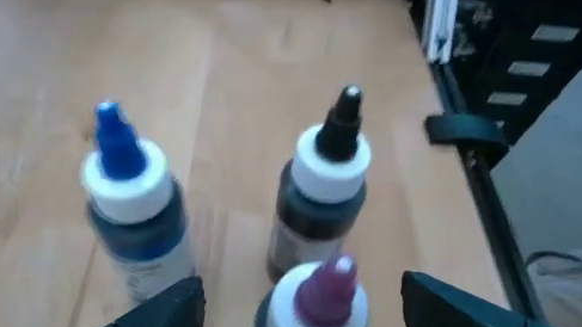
Which way would a fan aimed from the blue-tipped bottle at (129, 202) at the purple-tipped bottle at (312, 322) push the air, right or left as seen by the camera?
a: right
b: left
a
Pushing the blue-tipped bottle at (129, 202) from its left side in the image, would it travel toward the middle or the edge of the photo?
a: the middle
b: the edge
a
Plotting raw top-origin pixel (x, y) centers on a standard y-up chart, which point sits nearer the chart's top, the black-tipped bottle at (322, 177) or the purple-tipped bottle at (312, 322)?
a: the purple-tipped bottle
b: the black-tipped bottle
a
